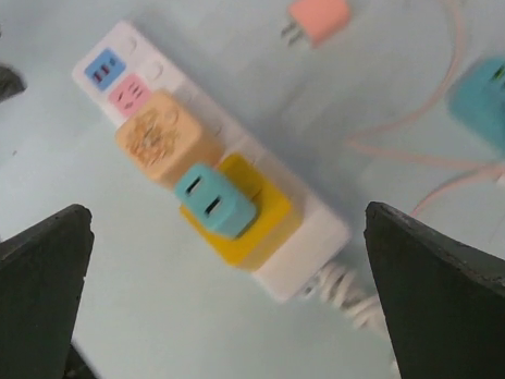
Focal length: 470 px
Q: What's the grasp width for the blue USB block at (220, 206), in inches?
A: 1.1 in
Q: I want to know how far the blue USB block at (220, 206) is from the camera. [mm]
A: I'd estimate 272 mm.
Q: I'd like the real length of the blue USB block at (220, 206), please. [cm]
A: I'd guess 5.0 cm.
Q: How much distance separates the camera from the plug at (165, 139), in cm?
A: Estimated at 34.4 cm.
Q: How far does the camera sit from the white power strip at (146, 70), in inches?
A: The white power strip at (146, 70) sits about 17.2 in away.
